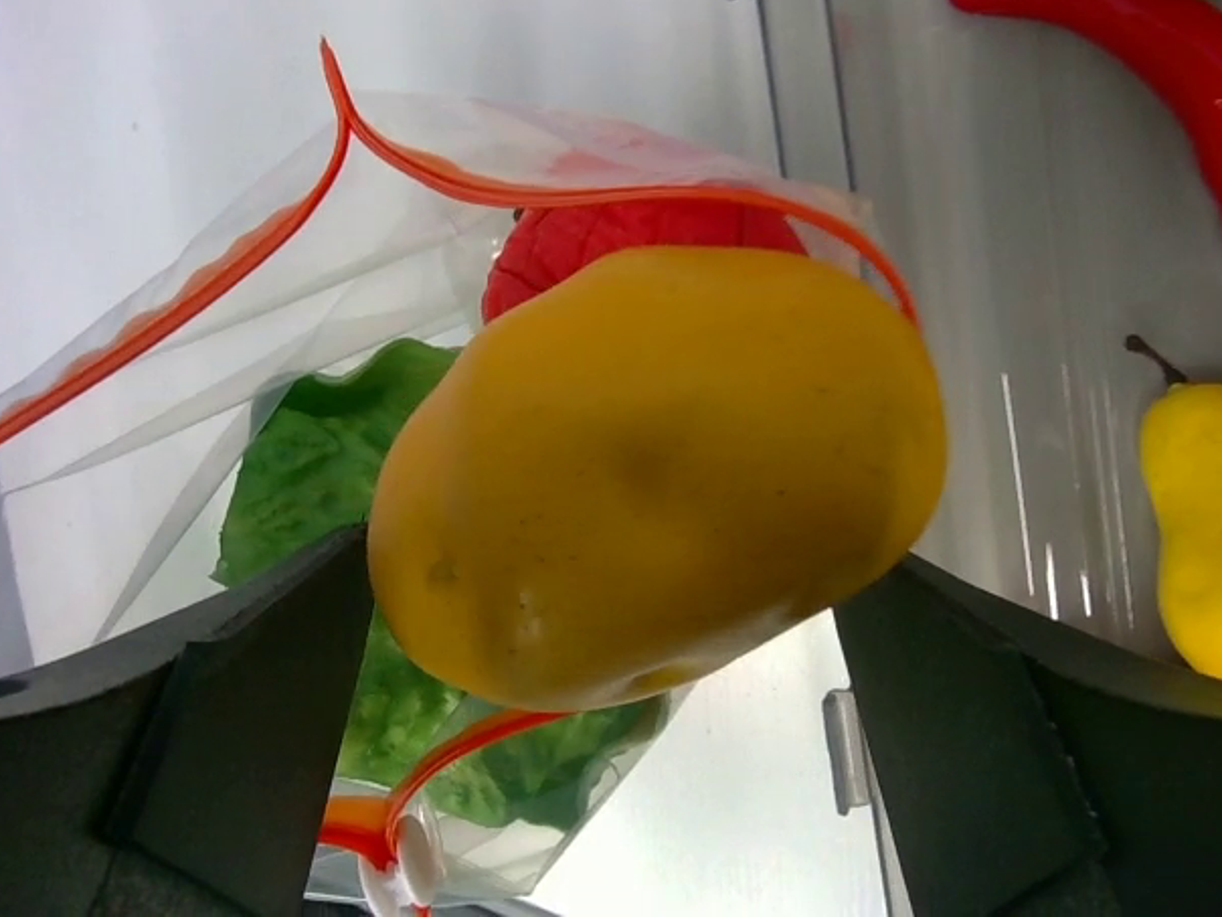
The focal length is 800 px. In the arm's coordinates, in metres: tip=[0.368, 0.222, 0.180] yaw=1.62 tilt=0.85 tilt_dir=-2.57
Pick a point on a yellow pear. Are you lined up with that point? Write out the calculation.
Yellow pear: at (1196, 426)
Where the gripper would land, going straight down: (599, 543)
Gap right in the image ≈ 0.107 m
Gap up in the image ≈ 0.012 m
Image right, in the arm's axes = (cos(yaw), sin(yaw)) = (cos(1.62), sin(1.62)) = (-0.049, 0.999)
Image up, in the arm's axes = (-sin(yaw), cos(yaw)) = (-0.999, -0.049)
Move = gap right × image right + gap up × image up = 0.107 × (-0.049, 0.999) + 0.012 × (-0.999, -0.049) = (-0.017, 0.106) m
Target = tip + move = (0.368, 0.222) + (-0.017, 0.106) = (0.351, 0.328) m
Length of the move = √((-0.017)² + 0.106²) = 0.107 m
Lined up (within 0.02 m)? 0.107 ≥ 0.02, so no
